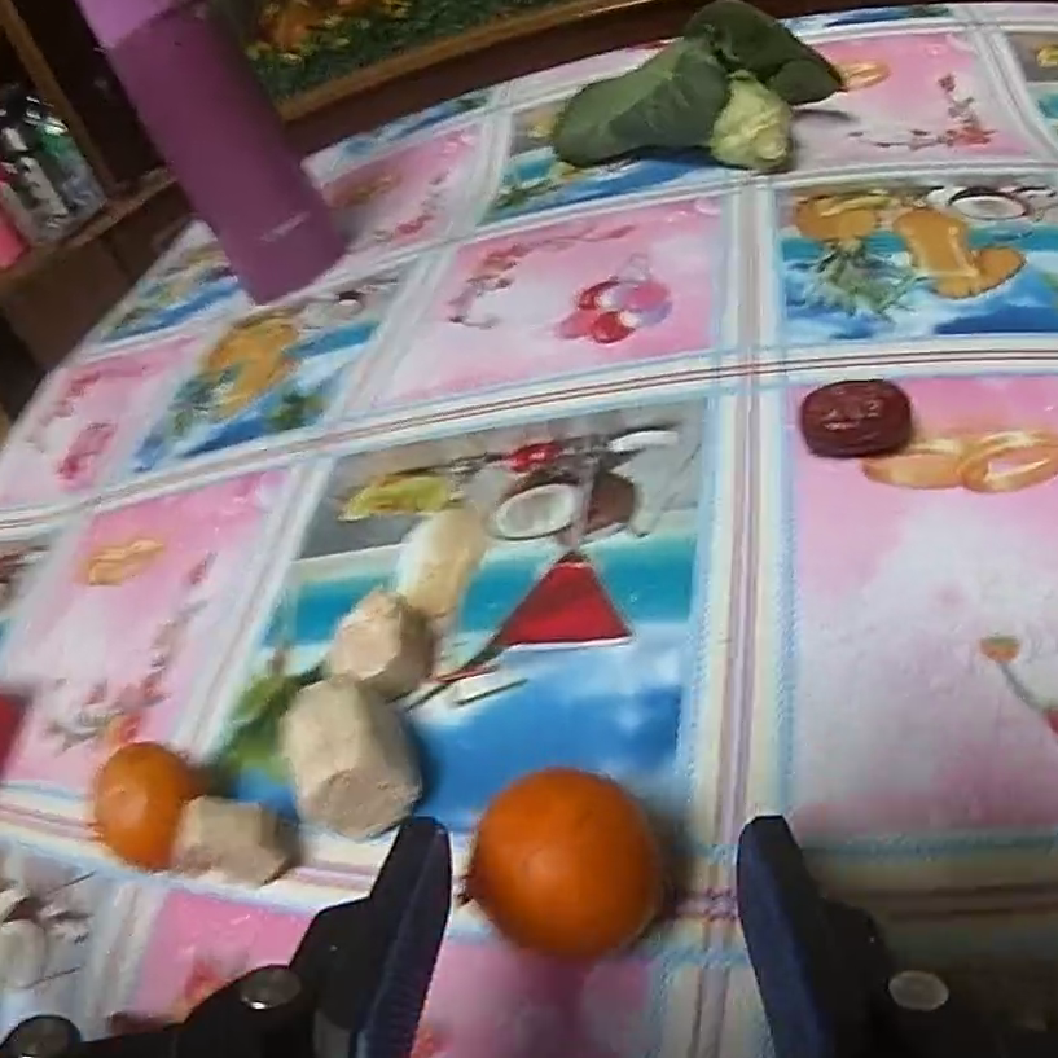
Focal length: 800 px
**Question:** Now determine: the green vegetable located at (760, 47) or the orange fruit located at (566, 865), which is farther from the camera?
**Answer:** the green vegetable

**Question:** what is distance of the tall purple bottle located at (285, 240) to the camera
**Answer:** 35.5 cm

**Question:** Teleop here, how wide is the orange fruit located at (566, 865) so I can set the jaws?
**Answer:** 3.0 cm

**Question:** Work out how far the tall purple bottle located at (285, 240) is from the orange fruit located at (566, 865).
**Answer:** 37.3 cm

